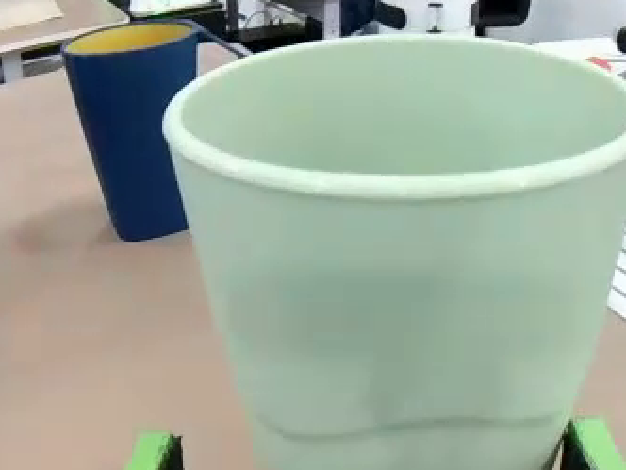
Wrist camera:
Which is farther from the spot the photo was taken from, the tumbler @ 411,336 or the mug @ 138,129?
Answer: mug
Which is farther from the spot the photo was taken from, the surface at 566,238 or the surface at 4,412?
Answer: surface at 4,412
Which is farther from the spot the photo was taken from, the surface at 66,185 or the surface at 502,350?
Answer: surface at 66,185
